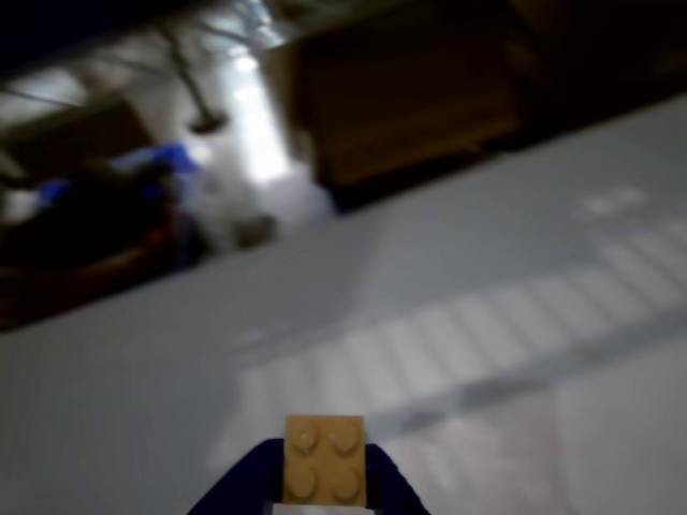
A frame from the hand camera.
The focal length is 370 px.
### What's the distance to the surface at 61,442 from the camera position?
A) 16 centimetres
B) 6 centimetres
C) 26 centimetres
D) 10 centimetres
C

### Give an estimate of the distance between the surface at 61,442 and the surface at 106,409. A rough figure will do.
4 centimetres

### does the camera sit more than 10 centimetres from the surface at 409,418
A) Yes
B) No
A

